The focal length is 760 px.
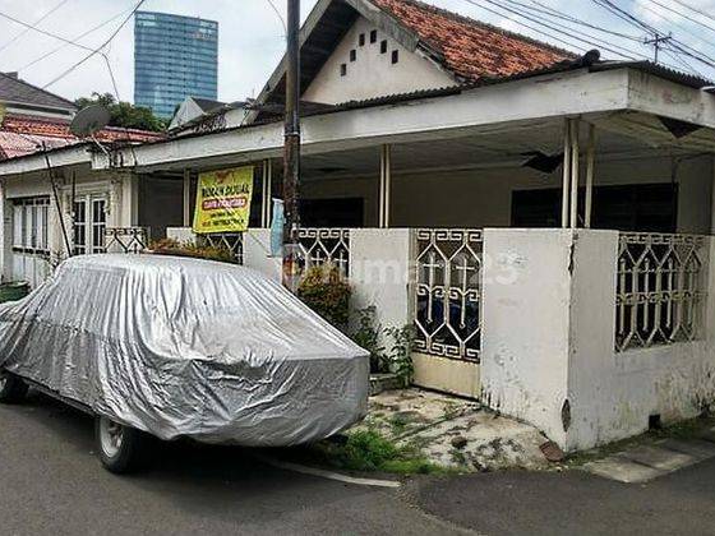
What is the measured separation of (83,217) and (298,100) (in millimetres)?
9591

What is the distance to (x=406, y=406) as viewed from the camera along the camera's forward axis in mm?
7692

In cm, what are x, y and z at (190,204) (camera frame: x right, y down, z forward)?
(-293, -111, 1363)

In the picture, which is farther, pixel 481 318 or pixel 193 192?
pixel 193 192

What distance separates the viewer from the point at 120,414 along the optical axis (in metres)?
5.75

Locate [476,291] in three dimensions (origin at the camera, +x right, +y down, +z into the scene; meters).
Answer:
(1.22, 0.24, 7.78)

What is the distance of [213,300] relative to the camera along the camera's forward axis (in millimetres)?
6376

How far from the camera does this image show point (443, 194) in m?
12.5

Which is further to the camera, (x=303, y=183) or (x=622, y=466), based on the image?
(x=303, y=183)

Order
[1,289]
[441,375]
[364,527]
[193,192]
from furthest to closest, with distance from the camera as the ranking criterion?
[1,289]
[193,192]
[441,375]
[364,527]

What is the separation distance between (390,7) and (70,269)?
23.1 feet

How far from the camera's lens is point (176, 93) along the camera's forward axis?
14580 millimetres

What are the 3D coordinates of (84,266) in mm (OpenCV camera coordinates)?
(-2579, -18, 7374)

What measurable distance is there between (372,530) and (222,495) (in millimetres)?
1227

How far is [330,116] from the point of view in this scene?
8887 mm

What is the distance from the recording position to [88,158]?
1431cm

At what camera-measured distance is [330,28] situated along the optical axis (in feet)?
43.0

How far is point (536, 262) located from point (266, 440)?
9.90 feet

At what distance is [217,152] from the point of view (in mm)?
10855

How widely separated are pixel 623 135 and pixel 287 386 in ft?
14.5

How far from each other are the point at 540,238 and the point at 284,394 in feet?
9.34

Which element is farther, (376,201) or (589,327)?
(376,201)

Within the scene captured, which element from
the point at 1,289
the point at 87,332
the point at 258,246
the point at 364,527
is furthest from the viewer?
the point at 1,289
